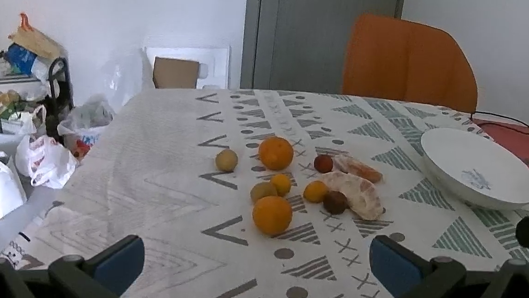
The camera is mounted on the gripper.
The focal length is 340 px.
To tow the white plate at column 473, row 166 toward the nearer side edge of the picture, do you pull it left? No.
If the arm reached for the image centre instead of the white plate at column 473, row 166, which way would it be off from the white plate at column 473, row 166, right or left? Left.
